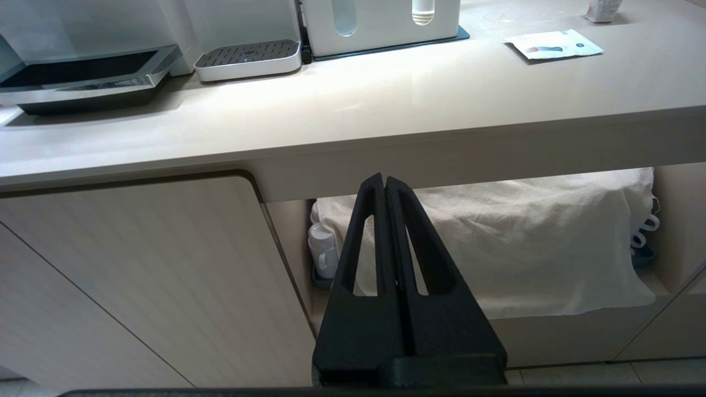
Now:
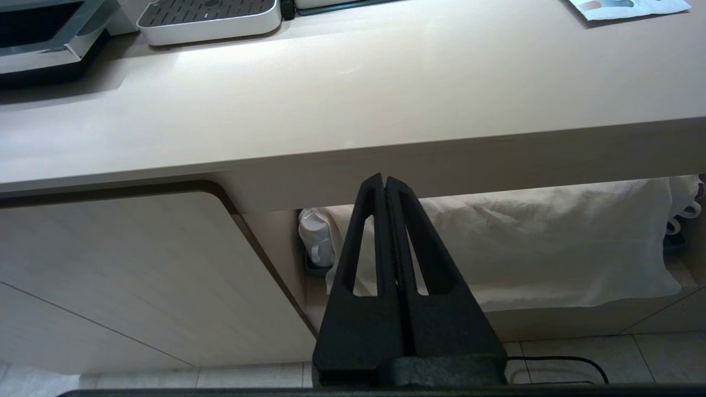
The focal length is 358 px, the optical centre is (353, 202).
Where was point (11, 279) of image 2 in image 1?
[66, 268]
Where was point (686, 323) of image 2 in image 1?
[678, 347]
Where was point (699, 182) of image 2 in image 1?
[653, 197]
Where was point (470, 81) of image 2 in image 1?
[442, 98]
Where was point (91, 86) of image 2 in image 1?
[156, 108]
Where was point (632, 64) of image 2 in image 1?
[560, 86]
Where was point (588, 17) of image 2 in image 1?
[528, 57]
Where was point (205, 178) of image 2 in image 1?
[240, 167]
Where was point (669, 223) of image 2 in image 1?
[636, 236]
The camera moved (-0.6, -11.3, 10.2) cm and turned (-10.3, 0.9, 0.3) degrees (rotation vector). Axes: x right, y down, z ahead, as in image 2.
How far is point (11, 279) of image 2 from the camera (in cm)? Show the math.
In image 1: (66, 268)
Lens distortion: small
Without the rotation = (66, 268) rotated by (10.3, -0.9, -0.3) degrees = (62, 205)
Parallax in y = 205 - 279 = -74 px
Pixels from centre = 205 - 202 = 3 px
Depth = (focal length × move down - pixels from centre × move ahead) / parallax = (358 × (-11.3) - 3 × 10.2) / (-74) = (-4045.4 - 30.6) / (-74) = -4076 / (-74) = 55.1 cm
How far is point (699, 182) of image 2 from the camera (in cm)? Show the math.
In image 1: (653, 197)
Lens distortion: small
Without the rotation = (653, 197) rotated by (10.3, -0.9, -0.3) degrees = (649, 131)
Parallax in y = 131 - 182 = -51 px
Pixels from centre = 131 - 202 = -71 px
Depth = (focal length × move down - pixels from centre × move ahead) / parallax = (358 × (-11.3) - (-71) × 10.2) / (-51) = (-4045.4 - (-724.2)) / (-51) = -3321.2 / (-51) = 65.1 cm
